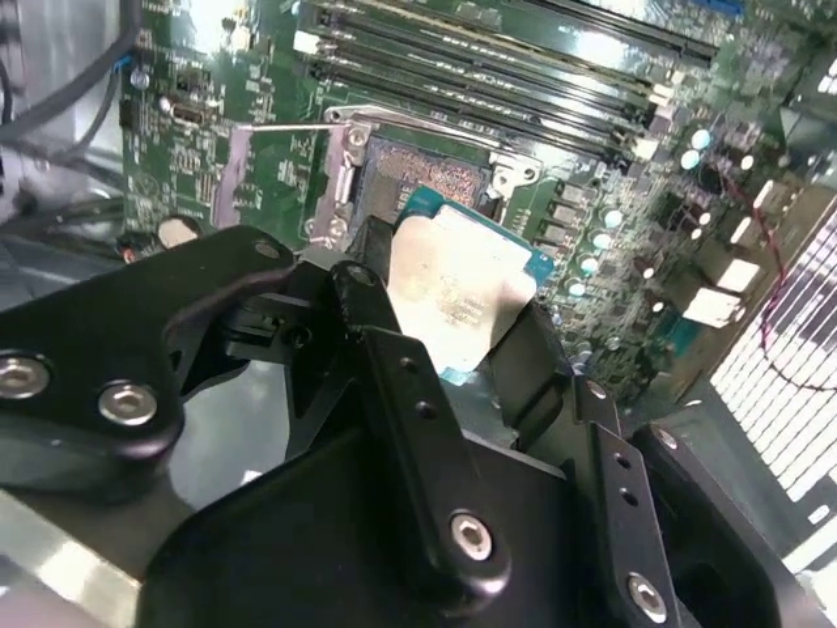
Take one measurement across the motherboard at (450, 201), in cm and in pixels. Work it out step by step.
Real size ≈ 31.8 cm
Edges: (128, 201), (791, 201)
Size in the image = 791 - 128 = 663 px
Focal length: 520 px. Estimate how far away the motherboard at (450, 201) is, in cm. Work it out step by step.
Distance = focal length · real size / size in the image = 520 · 31.8 / 663 = 24.9 cm
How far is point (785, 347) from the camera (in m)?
0.219
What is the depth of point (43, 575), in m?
0.055
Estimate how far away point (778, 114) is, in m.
0.228
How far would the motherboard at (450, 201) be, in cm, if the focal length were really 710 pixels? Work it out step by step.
Distance = focal length · real size / size in the image = 710 · 31.8 / 663 = 34.1 cm
